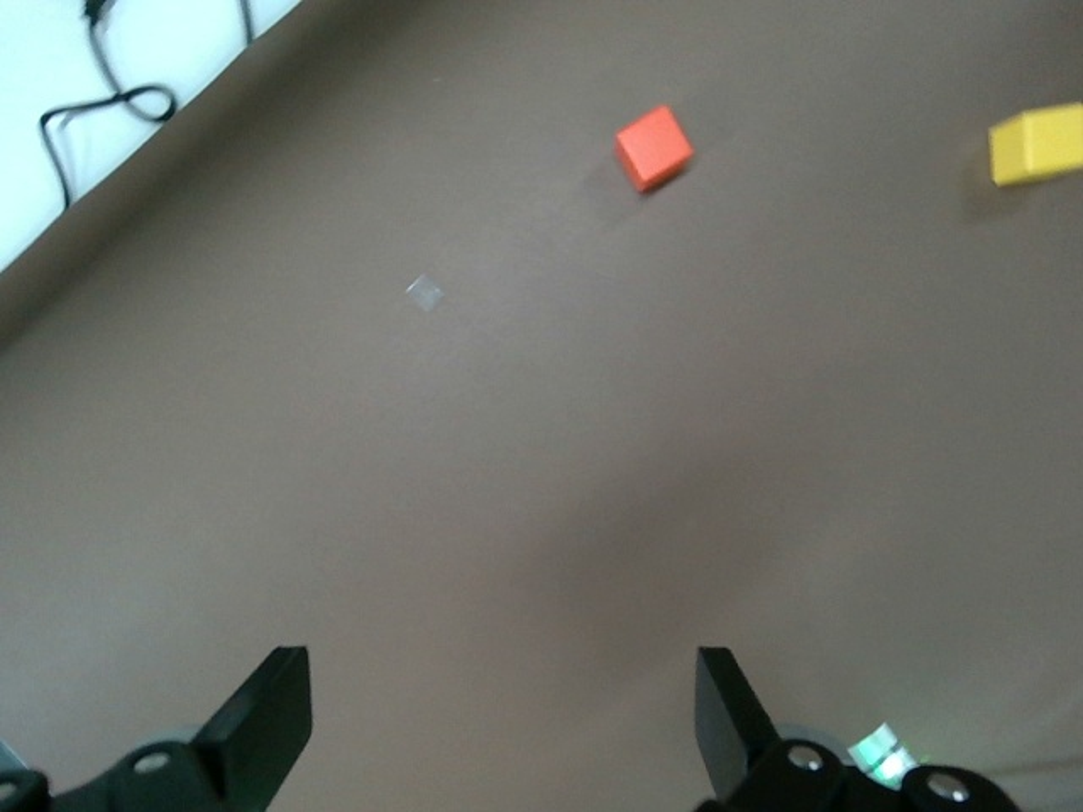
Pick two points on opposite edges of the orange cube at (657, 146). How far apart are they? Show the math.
True size ~ 5.5 cm
Edge pixels: (624, 165), (682, 133)
Apparent size = sqrt((682 - 624)**2 + (165 - 133)**2) = 66 px
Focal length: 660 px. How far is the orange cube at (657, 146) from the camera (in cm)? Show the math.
Distance from the camera = focal length * true size / apparent size = 660 * 5.5 / 66 = 55.0 cm
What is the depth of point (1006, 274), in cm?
61.4
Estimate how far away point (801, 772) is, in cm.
10.0
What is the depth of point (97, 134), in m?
0.627
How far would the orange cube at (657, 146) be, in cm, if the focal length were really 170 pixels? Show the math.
Distance from the camera = focal length * true size / apparent size = 170 * 5.5 / 66 = 14.2 cm
